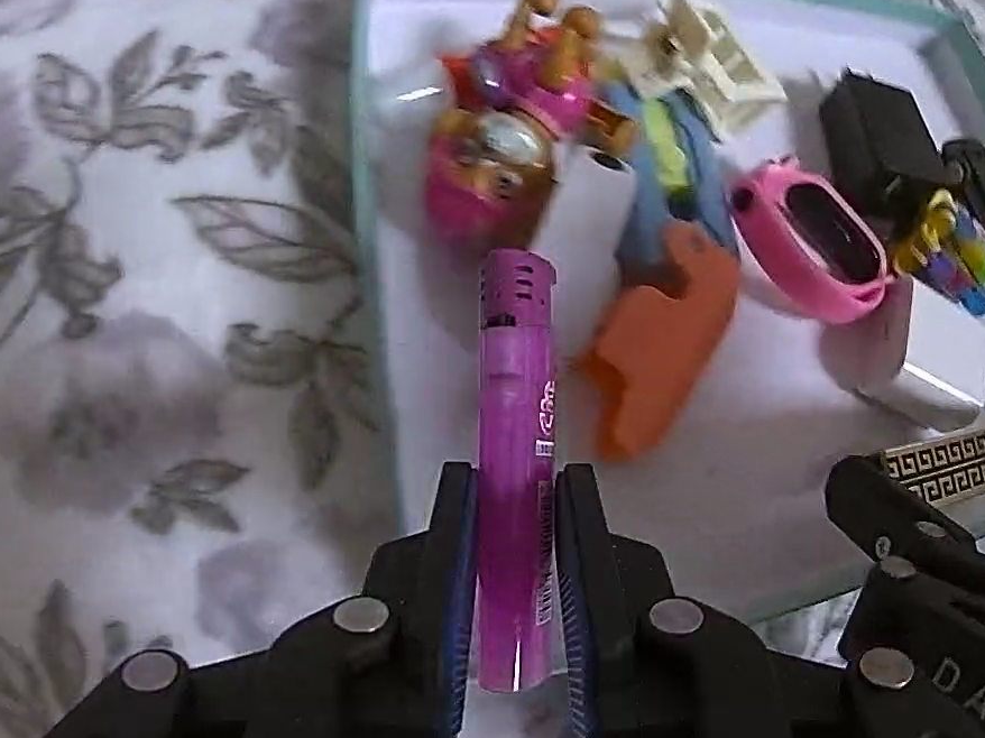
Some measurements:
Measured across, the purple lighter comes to 13 millimetres.
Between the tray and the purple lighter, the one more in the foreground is the purple lighter.
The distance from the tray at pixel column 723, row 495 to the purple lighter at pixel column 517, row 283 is 116 millimetres.
